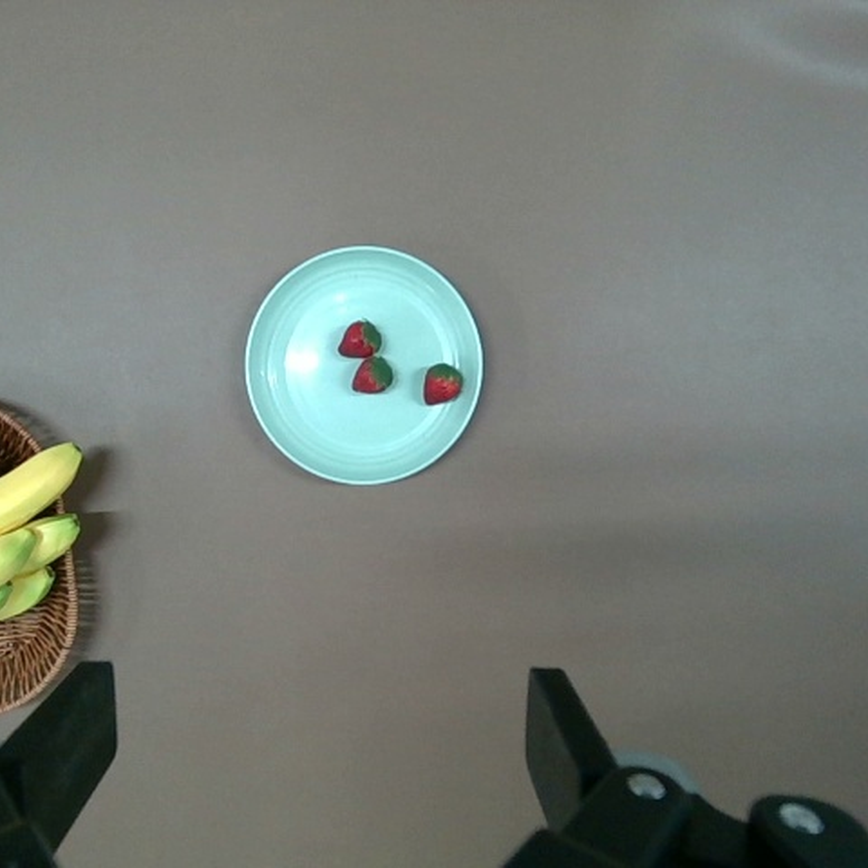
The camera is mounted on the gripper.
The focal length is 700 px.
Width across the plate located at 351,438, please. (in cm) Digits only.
19.9
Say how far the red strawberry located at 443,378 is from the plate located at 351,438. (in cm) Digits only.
9.6
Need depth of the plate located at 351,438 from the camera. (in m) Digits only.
0.609
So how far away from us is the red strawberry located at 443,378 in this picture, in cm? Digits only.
57.9
